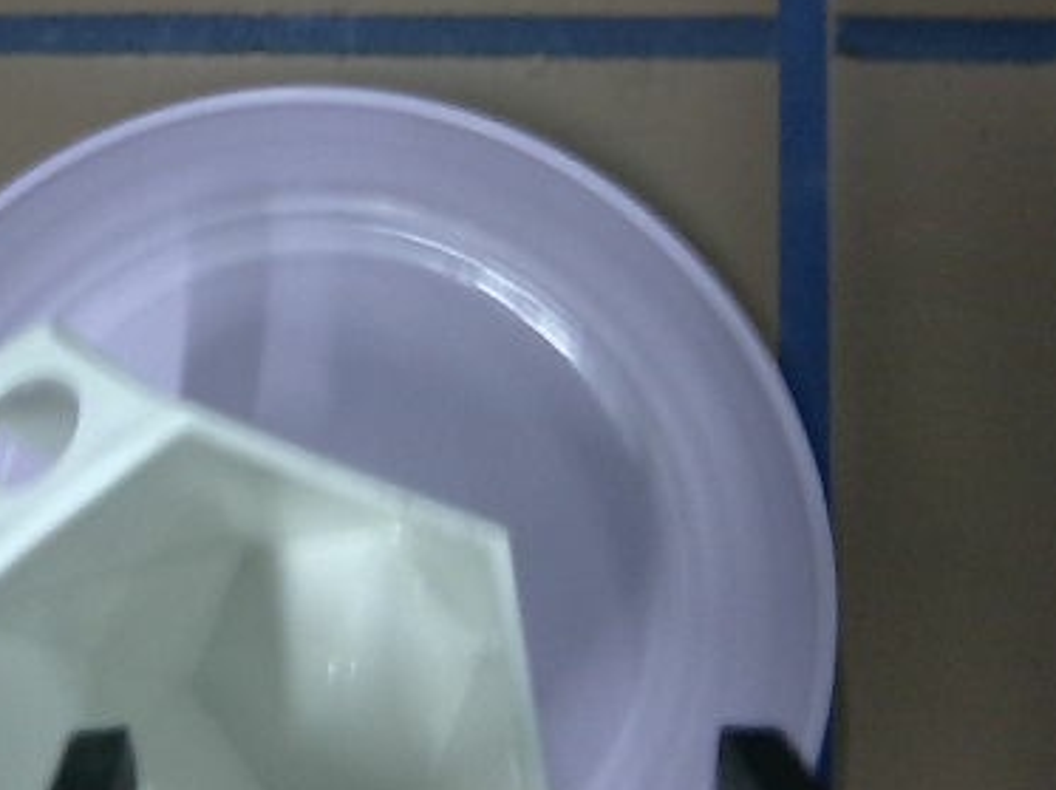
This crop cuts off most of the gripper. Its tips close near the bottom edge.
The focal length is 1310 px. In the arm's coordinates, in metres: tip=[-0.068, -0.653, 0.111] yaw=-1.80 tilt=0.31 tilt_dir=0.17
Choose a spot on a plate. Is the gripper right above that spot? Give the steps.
Plate: at (672, 471)
Going straight down, the gripper lands at: (465, 682)
Offset right in the picture ≈ 0.042 m
Offset up in the picture ≈ 0.041 m
Picture right, in the arm's axes = (cos(yaw), sin(yaw)) = (cos(-1.80), sin(-1.80)) = (-0.227, -0.974)
Picture up, in the arm's axes = (-sin(yaw), cos(yaw)) = (0.974, -0.227)
Move = offset right × picture right + offset up × picture up = 0.042 × (-0.227, -0.974) + 0.041 × (0.974, -0.227) = (0.030, -0.050) m
Target = tip + move = (-0.068, -0.653) + (0.030, -0.050) = (-0.038, -0.703) m
Distance to move = √(0.030² + (-0.050)²) = 0.058 m
Lined up (within 0.02 m)? 0.058 ≥ 0.02, so no
